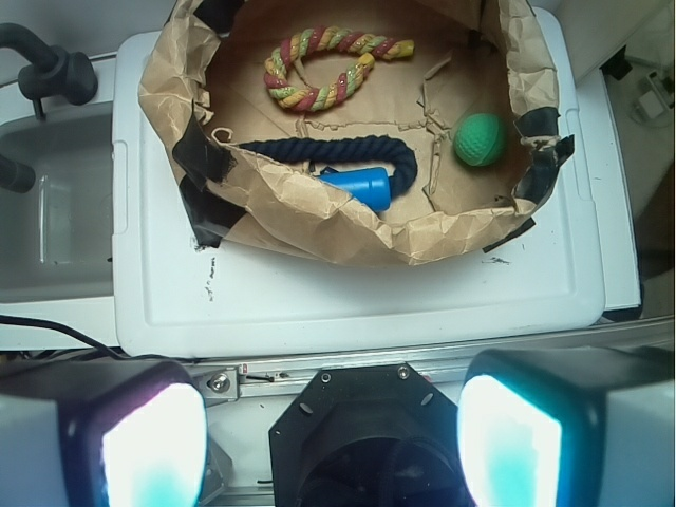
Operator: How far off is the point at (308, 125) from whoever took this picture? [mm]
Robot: Approximately 292 millimetres
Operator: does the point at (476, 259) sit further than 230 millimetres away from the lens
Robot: Yes
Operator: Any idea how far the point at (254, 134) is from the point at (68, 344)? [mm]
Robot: Approximately 256 millimetres
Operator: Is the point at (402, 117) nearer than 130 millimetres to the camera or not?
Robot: No
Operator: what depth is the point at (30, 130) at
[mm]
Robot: Approximately 326 millimetres
